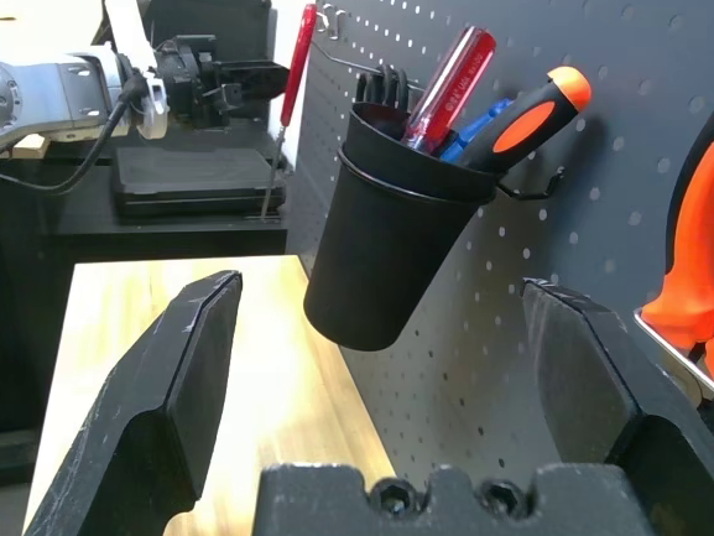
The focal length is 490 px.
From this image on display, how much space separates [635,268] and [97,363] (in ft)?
1.540

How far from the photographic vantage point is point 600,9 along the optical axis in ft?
0.728

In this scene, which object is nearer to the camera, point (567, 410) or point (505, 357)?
point (567, 410)

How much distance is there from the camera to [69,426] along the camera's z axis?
1.351 ft

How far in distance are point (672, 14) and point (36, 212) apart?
70.8 centimetres

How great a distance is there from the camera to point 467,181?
214 millimetres

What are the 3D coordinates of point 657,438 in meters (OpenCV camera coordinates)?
(0.047, 0.026, 0.077)

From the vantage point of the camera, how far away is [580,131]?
0.774 ft

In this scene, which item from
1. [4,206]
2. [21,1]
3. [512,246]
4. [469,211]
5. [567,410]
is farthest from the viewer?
[21,1]

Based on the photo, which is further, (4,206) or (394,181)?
(4,206)

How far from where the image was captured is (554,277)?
0.256 m

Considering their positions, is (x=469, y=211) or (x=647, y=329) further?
(x=469, y=211)

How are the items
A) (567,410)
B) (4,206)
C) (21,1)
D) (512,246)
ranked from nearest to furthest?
(567,410)
(512,246)
(4,206)
(21,1)

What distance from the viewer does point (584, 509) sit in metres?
0.057

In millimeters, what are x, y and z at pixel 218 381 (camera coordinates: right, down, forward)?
(-31, 25, 107)

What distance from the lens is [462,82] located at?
0.255m

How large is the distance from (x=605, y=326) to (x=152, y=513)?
88 mm

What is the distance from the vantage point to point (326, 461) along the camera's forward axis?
44.0 centimetres

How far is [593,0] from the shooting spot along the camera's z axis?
225mm

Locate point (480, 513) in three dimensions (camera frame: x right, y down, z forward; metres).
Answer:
(0.014, 0.028, 0.055)

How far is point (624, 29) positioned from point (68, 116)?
31.0cm

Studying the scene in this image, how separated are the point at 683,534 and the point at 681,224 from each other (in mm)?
110

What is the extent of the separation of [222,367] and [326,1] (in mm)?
550
